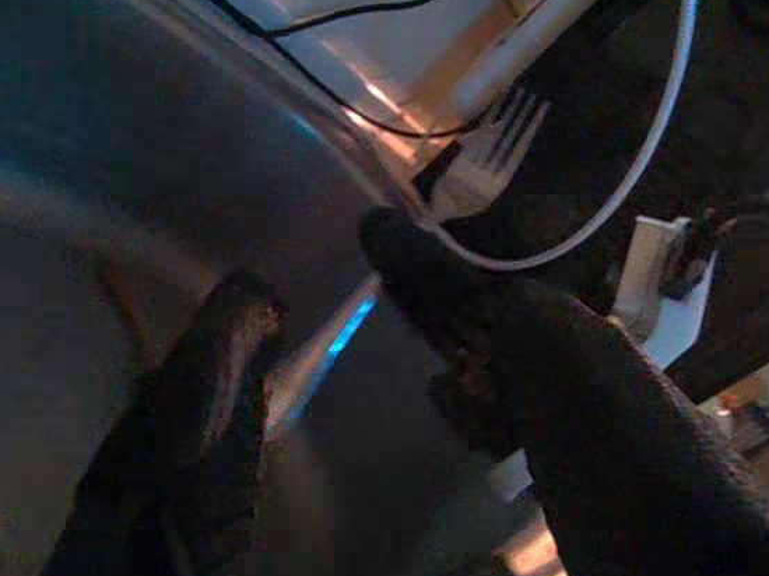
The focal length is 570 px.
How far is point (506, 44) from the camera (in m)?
0.523
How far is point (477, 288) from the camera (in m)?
0.154
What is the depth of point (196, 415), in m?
0.066
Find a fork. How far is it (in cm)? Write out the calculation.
Position in the image: (478, 174)
Endpoints: (450, 218), (528, 92)
Size in pixels = √((528 - 450)² + (218 - 92)²) = 148 px
Real size ≈ 13.2 cm
Depth = focal length · real size / size in pixels = 570 · 13.2 / 148 = 50.8 cm
